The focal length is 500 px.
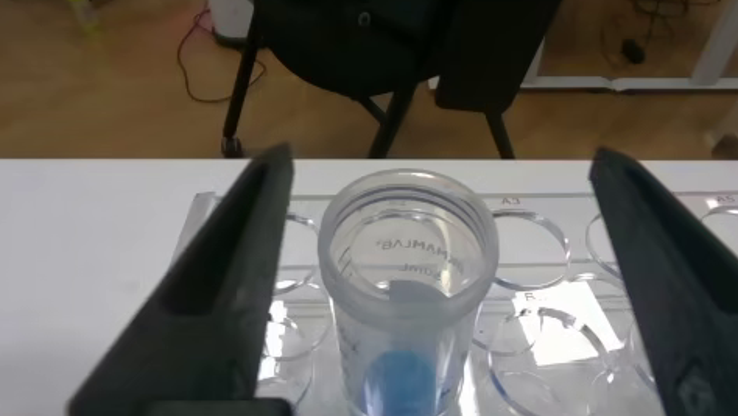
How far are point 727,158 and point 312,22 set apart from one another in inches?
47.69

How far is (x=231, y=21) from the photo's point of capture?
5.610 feet

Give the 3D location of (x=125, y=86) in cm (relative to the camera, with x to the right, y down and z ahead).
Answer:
(-75.9, -38.2, 160.0)

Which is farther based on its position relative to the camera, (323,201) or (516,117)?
(516,117)

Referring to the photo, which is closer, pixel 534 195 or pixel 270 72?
pixel 534 195

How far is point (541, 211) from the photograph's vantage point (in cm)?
23.6

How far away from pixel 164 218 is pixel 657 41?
2.03 m

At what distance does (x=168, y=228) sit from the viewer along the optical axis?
237 mm

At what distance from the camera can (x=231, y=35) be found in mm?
1747

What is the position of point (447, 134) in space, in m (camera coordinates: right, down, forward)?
(0.225, -0.209, 1.412)

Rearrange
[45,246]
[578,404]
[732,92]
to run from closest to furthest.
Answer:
[578,404] → [45,246] → [732,92]

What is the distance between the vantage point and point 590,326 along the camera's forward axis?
18.9 cm

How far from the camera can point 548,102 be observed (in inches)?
59.52

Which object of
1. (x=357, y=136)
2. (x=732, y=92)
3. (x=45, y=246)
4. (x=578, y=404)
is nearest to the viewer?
(x=578, y=404)

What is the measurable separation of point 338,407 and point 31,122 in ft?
5.40

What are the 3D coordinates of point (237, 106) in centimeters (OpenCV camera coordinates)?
(-32.9, -25.7, 127.8)

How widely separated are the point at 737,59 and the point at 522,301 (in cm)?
203.4

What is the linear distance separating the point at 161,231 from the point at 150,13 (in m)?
2.02

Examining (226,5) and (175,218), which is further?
(226,5)

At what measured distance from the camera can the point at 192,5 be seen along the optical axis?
198.8 centimetres

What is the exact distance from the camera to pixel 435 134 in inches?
55.63

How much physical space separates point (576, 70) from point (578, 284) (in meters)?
1.65

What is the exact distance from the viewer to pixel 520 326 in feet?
0.62
